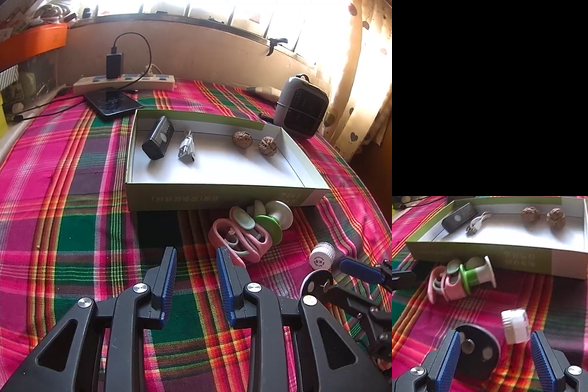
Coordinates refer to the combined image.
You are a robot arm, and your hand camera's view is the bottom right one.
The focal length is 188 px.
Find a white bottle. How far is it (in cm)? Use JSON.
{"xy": [515, 325], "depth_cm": 13.5}
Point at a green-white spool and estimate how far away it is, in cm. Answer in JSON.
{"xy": [480, 274], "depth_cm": 18.6}
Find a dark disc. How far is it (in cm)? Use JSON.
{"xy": [478, 354], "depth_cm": 13.5}
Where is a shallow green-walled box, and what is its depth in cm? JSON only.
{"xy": [525, 261], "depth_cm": 19.3}
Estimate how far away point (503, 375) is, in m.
0.134
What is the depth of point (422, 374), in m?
0.073
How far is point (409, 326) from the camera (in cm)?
18.7
